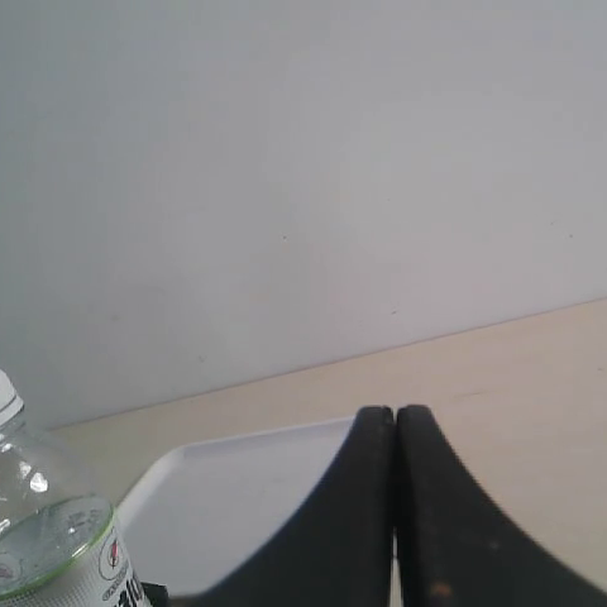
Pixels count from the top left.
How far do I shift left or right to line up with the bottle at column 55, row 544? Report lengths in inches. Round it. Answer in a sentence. Compared with the fingertips, the bottle at column 55, row 544 sits off to the side by 6 in left.
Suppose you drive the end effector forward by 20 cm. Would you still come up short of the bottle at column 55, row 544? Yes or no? No.
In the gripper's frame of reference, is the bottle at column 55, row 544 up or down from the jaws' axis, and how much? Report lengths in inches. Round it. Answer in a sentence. The up/down offset of the bottle at column 55, row 544 from the tool axis, in the gripper's own frame, is 5 in down.
